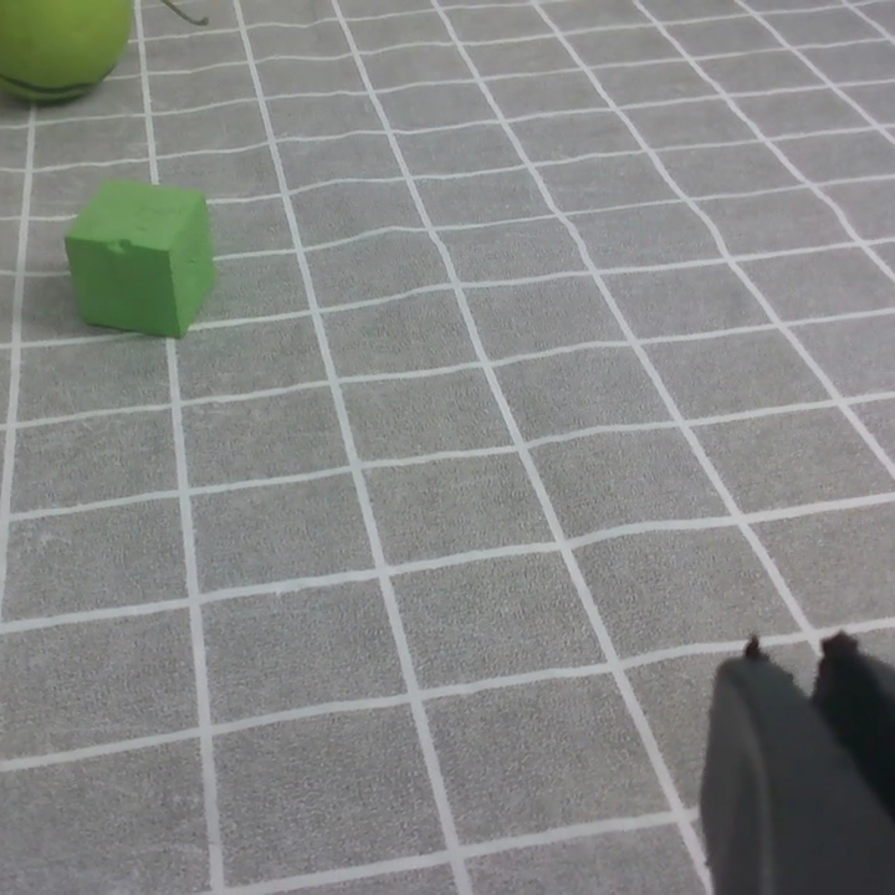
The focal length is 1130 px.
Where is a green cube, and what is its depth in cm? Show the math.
Position in the image: (142, 259)
Endpoints: (64, 247), (213, 268)
Apparent size = √((213 − 64)² + (268 − 247)²) = 150 px
True size ≈ 4.9 cm
Distance = focal length × true size ÷ apparent size = 1130 × 4.9 ÷ 150 = 36.9 cm
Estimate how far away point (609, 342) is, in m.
0.354
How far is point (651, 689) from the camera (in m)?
0.260
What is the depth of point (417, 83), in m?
0.491
